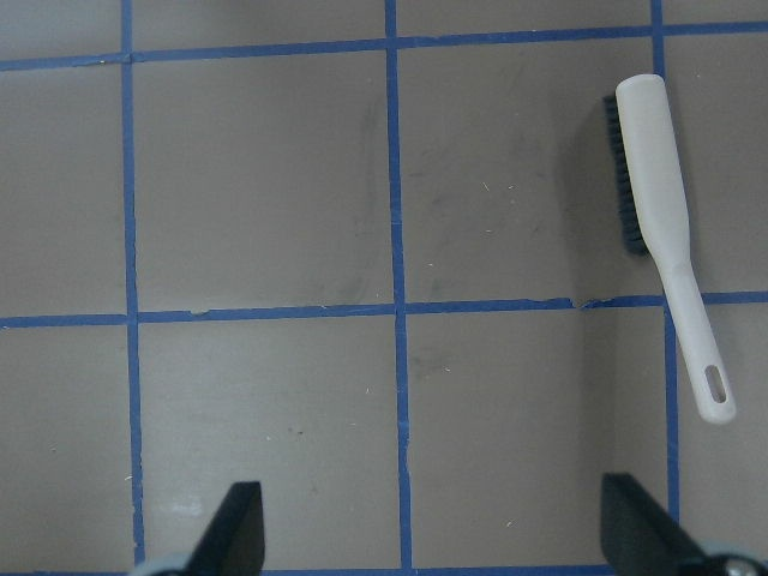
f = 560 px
Question: Sanity check: how long is the brush handle @ (705, 366) really?
Answer: 120 millimetres

Question: What's the minimum gripper opening that fits around the brush handle @ (705, 366)?
Answer: 24 millimetres

Question: How far does the brush handle @ (705, 366) lie from the point of view of this shot?
Answer: 408 millimetres

